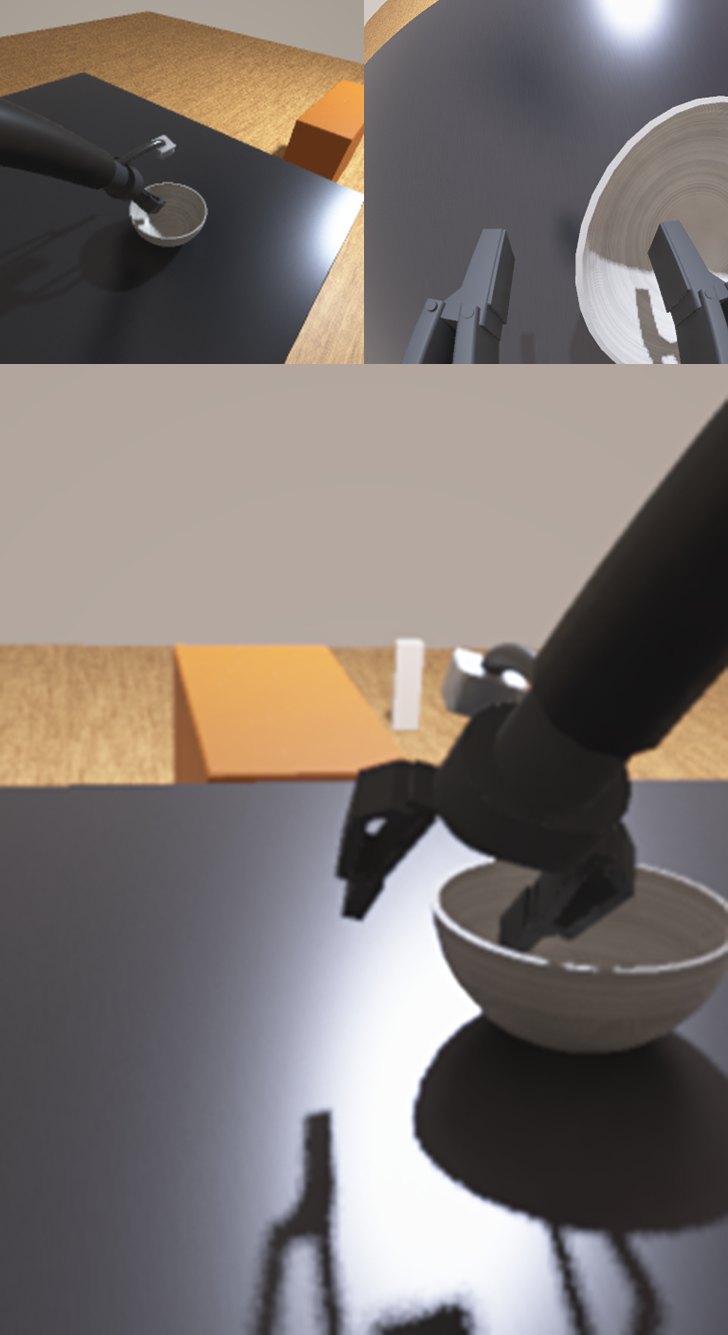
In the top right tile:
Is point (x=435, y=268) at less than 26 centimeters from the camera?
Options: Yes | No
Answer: Yes
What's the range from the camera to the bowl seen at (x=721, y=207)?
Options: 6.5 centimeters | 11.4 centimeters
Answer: 11.4 centimeters
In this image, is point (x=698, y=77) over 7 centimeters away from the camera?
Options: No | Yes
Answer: Yes
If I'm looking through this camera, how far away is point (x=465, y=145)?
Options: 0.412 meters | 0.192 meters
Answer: 0.192 meters
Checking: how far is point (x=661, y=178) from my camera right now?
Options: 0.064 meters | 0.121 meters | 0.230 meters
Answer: 0.121 meters
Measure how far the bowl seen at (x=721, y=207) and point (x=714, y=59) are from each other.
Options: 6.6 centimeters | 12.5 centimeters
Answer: 12.5 centimeters
